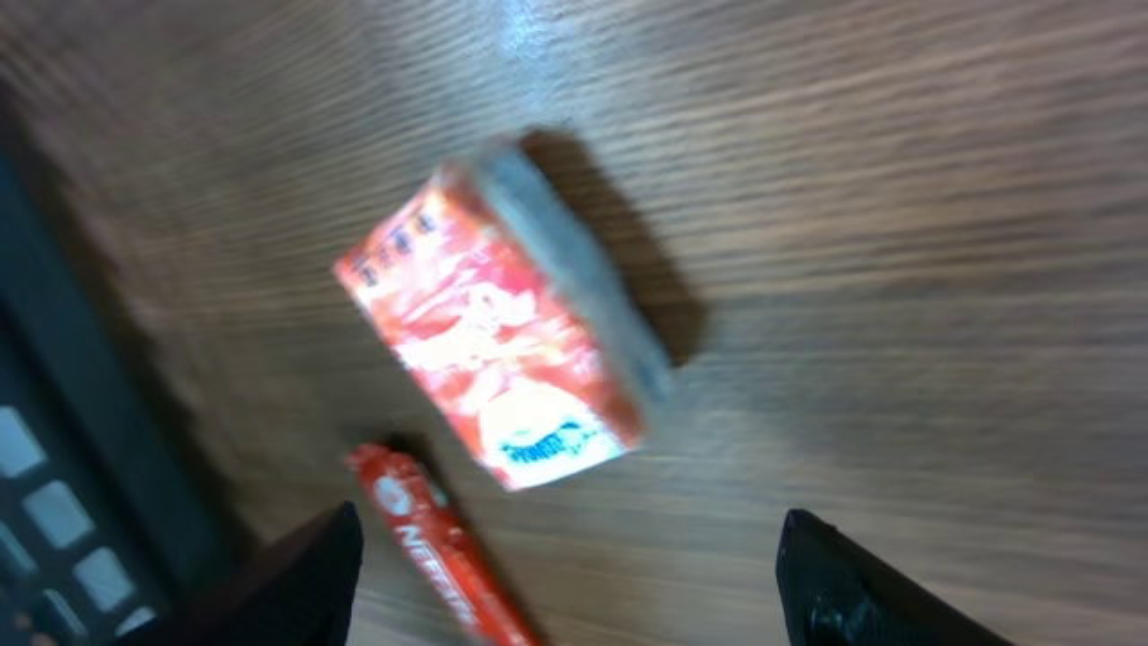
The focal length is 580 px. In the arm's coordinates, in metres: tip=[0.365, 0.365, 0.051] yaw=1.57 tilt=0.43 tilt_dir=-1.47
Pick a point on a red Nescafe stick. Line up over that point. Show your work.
Red Nescafe stick: pixel (433, 537)
Where the gripper would land: (639, 414)
Offset right in the picture ≈ -0.073 m
Offset up in the picture ≈ -0.083 m
Picture right, in the arm's axes = (cos(yaw), sin(yaw)) = (cos(1.57), sin(1.57)) = (0.001, 1.000)
Picture up, in the arm's axes = (-sin(yaw), cos(yaw)) = (-1.000, 0.001)
Move = offset right × picture right + offset up × picture up = -0.073 × (0.001, 1.000) + (-0.083) × (-1.000, 0.001) = (0.083, -0.073) m
Target = tip + move = (0.365, 0.365) + (0.083, -0.073) = (0.448, 0.292) m
Distance to move = √(0.083² + (-0.073)²) = 0.111 m
Lined up before moving (within 0.02 m)? 0.111 ≥ 0.02, so no
